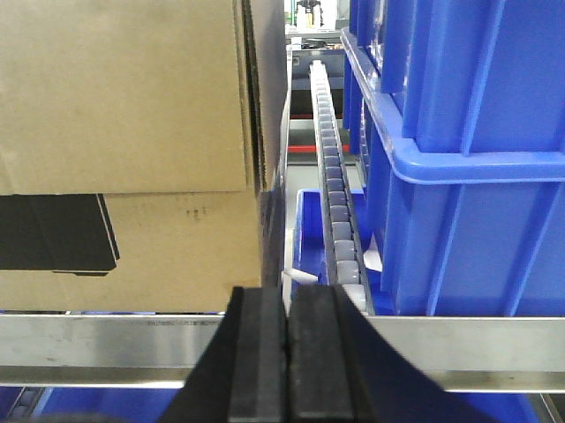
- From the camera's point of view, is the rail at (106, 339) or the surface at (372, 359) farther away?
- The rail at (106, 339), it's more distant.
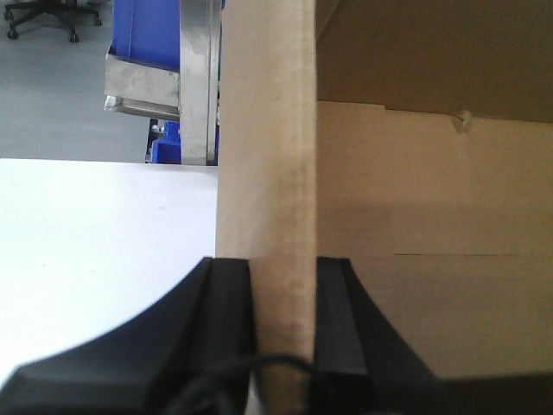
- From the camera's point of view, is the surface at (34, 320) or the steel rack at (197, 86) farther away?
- The steel rack at (197, 86), it's more distant.
